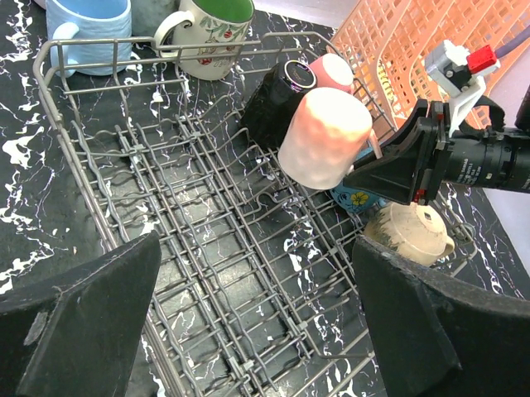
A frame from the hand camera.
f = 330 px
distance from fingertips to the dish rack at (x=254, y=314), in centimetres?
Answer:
Close to 26.5 centimetres.
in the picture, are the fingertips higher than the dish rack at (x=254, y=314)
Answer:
Yes.
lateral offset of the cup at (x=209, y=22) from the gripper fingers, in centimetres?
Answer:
Something like 6.8 centimetres to the left.
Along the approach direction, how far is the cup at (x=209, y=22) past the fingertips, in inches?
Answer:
14.7 inches ahead.
